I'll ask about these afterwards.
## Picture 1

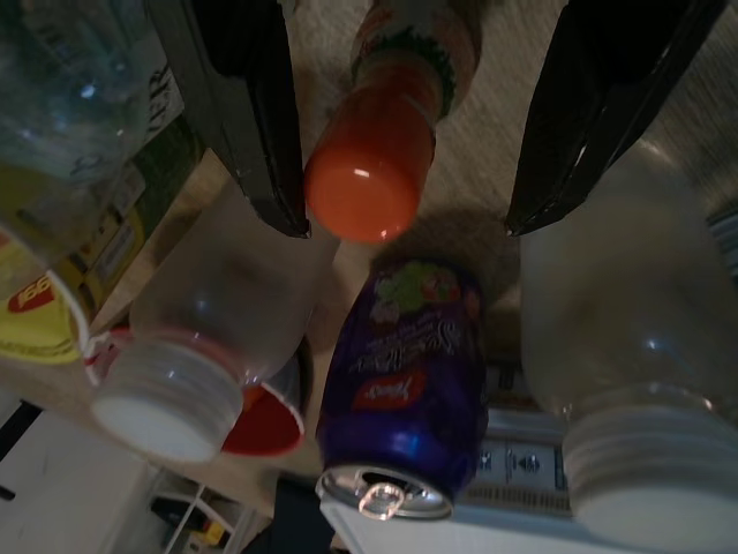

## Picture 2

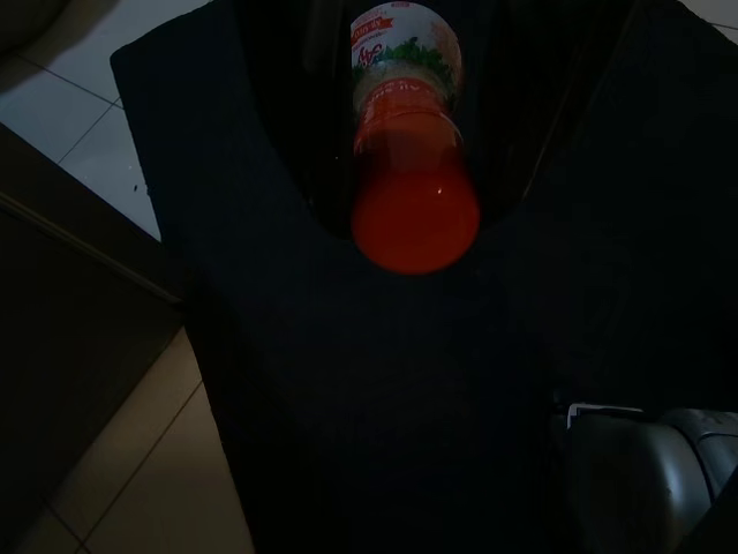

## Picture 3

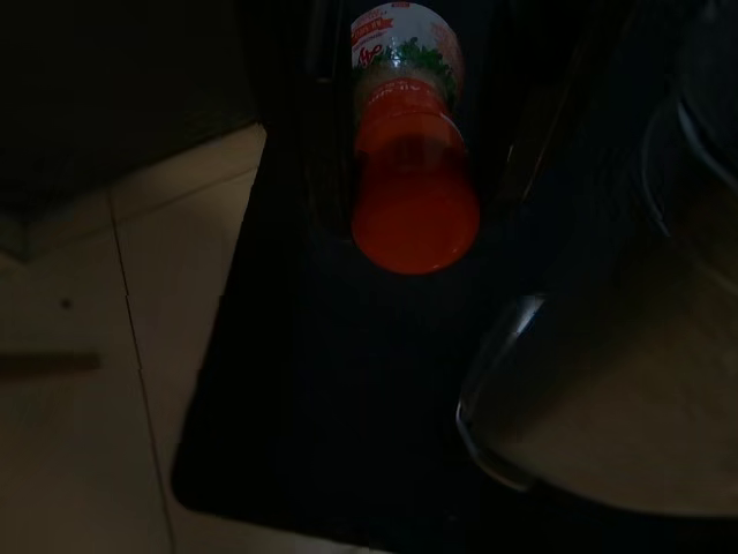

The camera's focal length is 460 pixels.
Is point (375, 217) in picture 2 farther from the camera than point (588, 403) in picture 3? no
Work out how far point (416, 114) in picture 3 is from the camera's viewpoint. approximately 9 centimeters
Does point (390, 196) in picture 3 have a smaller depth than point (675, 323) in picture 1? yes
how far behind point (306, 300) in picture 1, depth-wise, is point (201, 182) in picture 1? approximately 6 centimeters
